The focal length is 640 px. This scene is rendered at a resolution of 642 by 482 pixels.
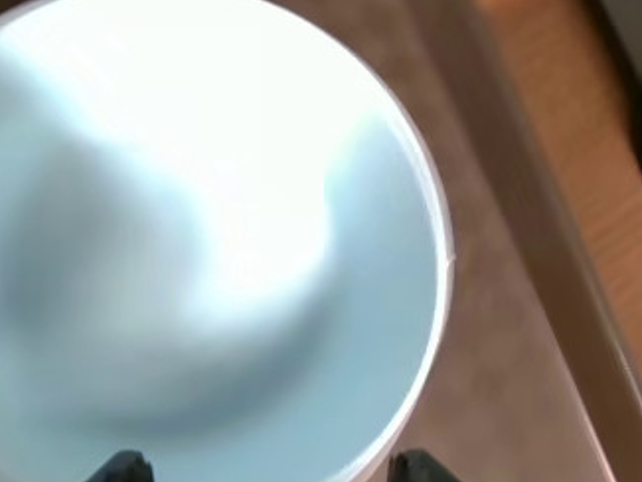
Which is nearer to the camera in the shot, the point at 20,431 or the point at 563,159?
the point at 20,431

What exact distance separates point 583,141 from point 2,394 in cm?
21.0

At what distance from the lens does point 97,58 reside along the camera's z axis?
0.165m

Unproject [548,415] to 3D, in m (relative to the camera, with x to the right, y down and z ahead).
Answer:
(0.074, 0.058, 0.217)

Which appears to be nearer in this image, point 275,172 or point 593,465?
point 275,172

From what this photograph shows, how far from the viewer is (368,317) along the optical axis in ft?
0.596

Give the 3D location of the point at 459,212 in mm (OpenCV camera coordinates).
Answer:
(45, -9, 218)

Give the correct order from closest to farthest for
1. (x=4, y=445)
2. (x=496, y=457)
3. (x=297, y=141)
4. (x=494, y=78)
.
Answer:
1. (x=4, y=445)
2. (x=297, y=141)
3. (x=496, y=457)
4. (x=494, y=78)

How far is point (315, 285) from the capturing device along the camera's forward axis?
0.185 metres

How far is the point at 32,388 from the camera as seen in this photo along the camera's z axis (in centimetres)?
15.9

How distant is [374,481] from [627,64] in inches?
7.24

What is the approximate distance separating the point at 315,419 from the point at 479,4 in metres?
0.158

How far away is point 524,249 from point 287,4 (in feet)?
0.372

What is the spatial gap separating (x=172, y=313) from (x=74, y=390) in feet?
0.108

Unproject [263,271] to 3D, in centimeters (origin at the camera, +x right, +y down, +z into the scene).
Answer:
(-1.7, 0.9, 18.3)

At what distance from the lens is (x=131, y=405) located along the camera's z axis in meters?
0.167

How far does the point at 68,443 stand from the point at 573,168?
19.2 cm

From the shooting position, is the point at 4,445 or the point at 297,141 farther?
the point at 297,141

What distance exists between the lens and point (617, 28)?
251mm

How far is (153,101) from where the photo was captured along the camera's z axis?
0.568 feet

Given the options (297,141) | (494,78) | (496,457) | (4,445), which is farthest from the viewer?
(494,78)

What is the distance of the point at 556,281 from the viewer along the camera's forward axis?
0.223 metres

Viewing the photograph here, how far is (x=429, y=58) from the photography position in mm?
224
